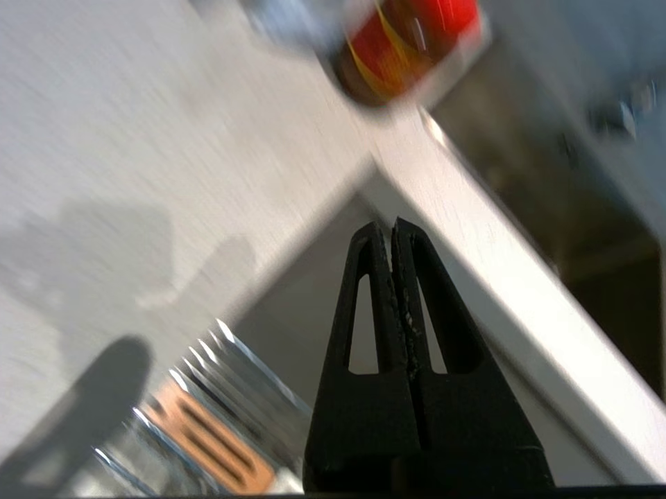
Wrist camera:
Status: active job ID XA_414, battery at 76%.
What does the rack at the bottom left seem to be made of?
It seems to be made of shiny metal wire.

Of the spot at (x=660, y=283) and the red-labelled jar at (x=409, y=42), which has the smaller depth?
the red-labelled jar at (x=409, y=42)

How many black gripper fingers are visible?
Two

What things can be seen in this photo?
Gripper, counter, sink, bottle or jar, dish rack, slotted orange utensil

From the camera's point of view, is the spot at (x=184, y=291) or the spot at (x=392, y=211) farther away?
the spot at (x=392, y=211)

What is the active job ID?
XA_414

